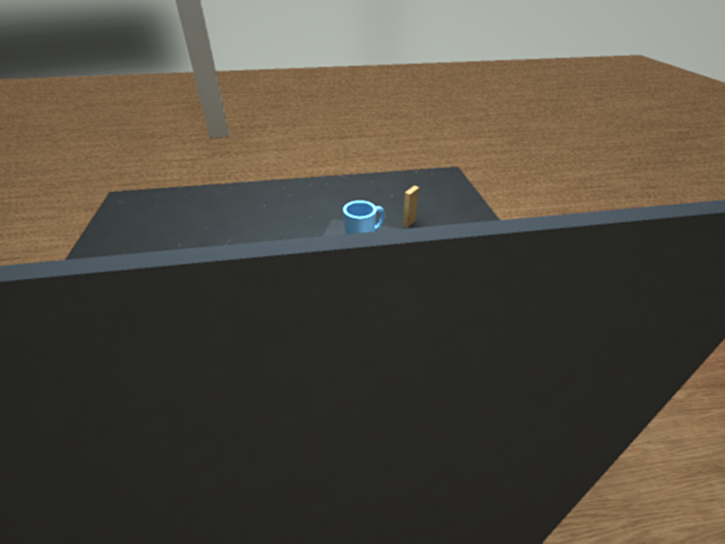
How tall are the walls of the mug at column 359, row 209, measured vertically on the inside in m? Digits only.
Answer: 0.087
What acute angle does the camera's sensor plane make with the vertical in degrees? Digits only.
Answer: 40
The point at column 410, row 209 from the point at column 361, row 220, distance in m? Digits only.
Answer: 0.163
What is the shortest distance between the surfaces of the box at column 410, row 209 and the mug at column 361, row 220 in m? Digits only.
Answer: 0.058
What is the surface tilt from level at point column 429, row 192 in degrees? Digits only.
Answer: 0
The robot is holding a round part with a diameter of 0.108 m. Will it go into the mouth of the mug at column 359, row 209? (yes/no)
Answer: no
